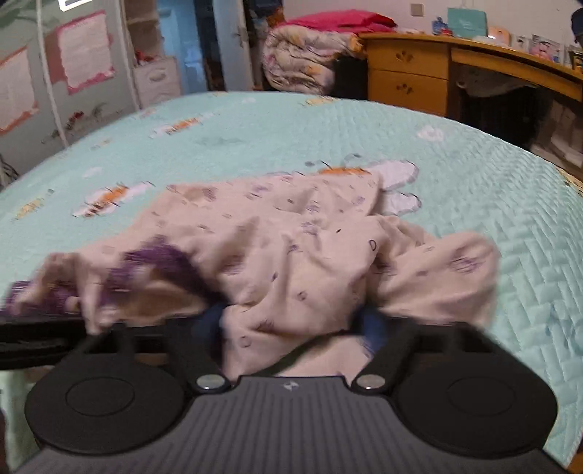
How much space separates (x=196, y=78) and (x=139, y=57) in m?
2.341

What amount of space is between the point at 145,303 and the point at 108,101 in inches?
91.40

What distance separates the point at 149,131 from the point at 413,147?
64.6 centimetres

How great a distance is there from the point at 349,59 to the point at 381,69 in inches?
6.09

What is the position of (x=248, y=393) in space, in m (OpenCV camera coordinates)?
(-0.010, 0.035, 0.054)

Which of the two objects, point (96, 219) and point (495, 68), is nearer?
point (96, 219)

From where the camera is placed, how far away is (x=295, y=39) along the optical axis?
3.790ft

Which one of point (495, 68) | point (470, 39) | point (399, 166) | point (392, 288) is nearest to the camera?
point (392, 288)

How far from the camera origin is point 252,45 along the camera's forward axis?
2116 mm

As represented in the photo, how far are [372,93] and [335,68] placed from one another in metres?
0.218

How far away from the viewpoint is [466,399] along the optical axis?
0.043 meters

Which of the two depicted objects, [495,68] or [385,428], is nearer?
[385,428]

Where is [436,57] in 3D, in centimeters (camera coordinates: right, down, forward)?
(57.3, -71.3, 79.3)

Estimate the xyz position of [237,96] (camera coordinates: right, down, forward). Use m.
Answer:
(-0.185, -0.480, 0.828)

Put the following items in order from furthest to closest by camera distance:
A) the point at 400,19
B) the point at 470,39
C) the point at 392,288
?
the point at 400,19 > the point at 470,39 > the point at 392,288

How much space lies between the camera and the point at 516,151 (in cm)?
28.8

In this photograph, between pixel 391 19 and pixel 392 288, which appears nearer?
pixel 392 288

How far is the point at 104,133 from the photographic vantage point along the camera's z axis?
0.834m

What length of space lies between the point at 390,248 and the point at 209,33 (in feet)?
16.348

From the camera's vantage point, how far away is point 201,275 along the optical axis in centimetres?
12.7

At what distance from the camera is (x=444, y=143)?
324mm

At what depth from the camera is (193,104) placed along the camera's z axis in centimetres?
87.8

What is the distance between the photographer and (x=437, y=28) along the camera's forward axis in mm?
1003
